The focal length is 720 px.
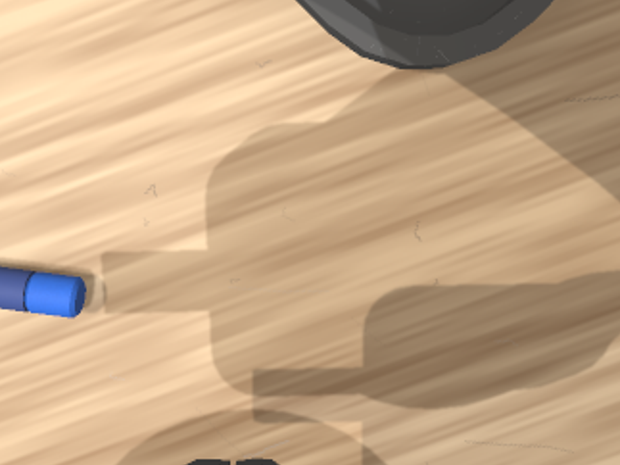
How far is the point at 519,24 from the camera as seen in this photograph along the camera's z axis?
159 mm

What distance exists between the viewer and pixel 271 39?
6.93 inches

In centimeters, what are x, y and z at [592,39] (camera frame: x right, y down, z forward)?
(7.0, -4.8, 17.5)

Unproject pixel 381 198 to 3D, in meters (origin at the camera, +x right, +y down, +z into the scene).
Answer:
(0.018, -0.009, 0.182)

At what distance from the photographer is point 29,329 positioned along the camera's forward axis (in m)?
0.189

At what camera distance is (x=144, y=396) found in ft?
0.630

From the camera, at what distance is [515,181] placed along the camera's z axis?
7.14 inches

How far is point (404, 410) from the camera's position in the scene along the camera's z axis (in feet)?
0.630

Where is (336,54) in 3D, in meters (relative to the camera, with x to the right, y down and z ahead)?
(0.007, -0.043, 0.177)

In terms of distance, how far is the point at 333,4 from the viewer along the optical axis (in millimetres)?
159

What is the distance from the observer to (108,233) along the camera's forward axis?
0.606 feet

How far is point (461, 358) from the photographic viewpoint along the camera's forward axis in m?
0.189
